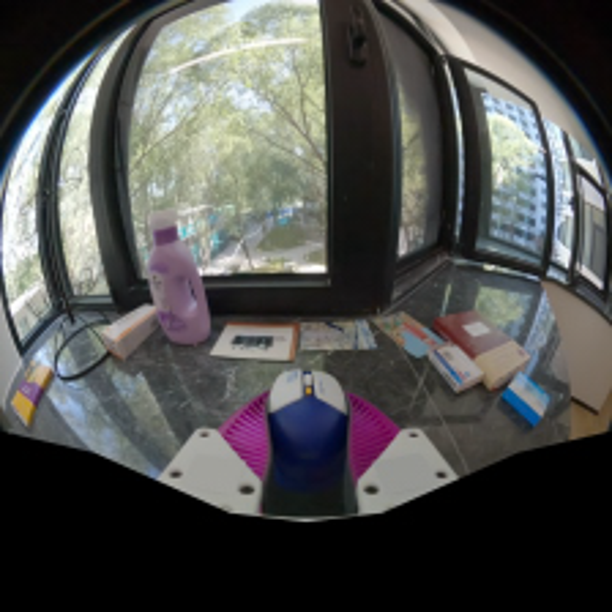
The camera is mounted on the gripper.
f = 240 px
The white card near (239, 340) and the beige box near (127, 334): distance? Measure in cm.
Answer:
Roughly 25.7 cm.
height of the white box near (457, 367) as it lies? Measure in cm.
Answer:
It's 2.3 cm tall.
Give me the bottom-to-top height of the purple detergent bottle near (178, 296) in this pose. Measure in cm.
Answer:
It stands 25.8 cm high.
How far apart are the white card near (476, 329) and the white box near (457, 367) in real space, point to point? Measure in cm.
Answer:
I get 14.6 cm.
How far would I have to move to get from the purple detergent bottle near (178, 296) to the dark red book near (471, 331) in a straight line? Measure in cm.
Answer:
It comes to 59.8 cm.
